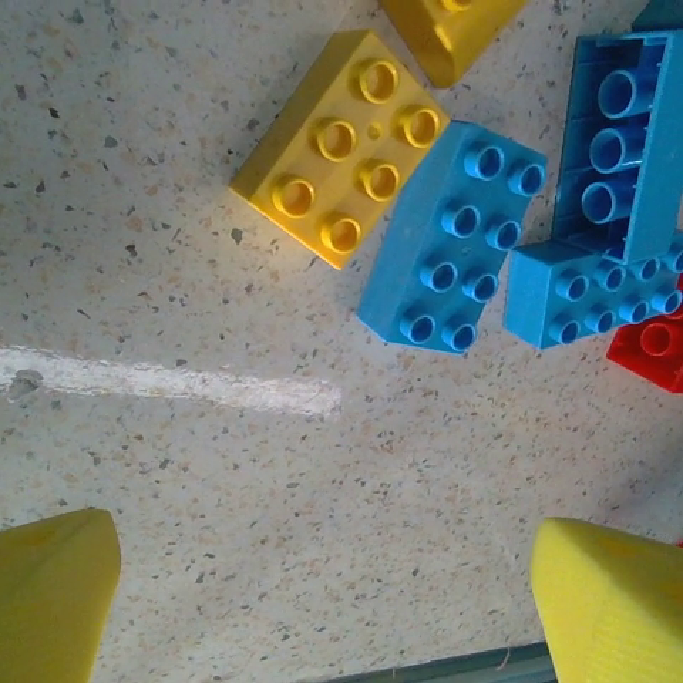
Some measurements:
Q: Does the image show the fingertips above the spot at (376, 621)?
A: Yes.
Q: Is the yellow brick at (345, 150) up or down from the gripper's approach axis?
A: Up.
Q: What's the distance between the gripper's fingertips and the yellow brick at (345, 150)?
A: 87 mm.
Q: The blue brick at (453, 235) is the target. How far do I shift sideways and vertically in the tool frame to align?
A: Right 35 mm, up 30 mm.
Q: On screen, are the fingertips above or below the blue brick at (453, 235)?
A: Below.
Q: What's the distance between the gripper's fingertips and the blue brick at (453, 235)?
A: 93 mm.
